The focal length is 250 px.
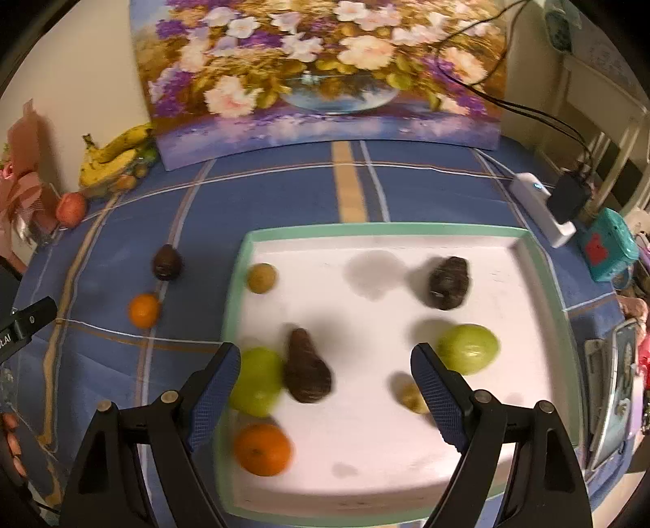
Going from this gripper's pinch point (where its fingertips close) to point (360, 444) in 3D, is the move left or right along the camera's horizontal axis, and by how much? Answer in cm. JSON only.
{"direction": "right", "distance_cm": 2.5}

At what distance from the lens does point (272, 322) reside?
19.9cm

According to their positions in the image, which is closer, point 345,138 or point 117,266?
point 117,266

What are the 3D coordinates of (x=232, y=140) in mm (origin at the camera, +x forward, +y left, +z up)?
(326, 142, 214)

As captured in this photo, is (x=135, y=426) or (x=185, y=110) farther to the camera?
(x=185, y=110)

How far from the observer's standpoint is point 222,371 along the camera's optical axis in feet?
0.295

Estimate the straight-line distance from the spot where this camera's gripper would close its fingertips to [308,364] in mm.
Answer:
35

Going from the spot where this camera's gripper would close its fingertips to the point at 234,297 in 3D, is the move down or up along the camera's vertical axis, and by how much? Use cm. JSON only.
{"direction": "up", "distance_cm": 2.2}

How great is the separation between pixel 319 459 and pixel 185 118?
457 mm

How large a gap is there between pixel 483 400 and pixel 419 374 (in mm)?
36

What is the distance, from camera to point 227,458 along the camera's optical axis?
0.426ft

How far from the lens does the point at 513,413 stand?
59 millimetres

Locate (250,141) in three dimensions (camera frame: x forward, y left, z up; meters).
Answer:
(0.330, 0.113, 0.212)

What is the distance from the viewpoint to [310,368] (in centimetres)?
15.4

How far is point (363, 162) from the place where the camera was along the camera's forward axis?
0.298m

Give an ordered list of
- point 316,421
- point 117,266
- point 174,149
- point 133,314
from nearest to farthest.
point 316,421 → point 133,314 → point 117,266 → point 174,149

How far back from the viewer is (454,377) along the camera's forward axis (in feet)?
0.260

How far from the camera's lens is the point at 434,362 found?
8.9cm

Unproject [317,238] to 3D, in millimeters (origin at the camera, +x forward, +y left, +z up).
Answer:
(221, 6, 36)

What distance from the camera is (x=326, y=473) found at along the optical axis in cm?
13.7

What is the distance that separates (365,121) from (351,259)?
23.5cm

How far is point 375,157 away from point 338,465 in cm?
34.5

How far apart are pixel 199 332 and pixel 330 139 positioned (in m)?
0.316

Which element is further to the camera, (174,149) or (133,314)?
(174,149)

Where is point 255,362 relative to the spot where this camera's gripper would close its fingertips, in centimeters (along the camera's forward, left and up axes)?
(2.1, 4.5, -1.8)

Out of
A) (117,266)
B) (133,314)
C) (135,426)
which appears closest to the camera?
(135,426)

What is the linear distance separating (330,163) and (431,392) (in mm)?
291
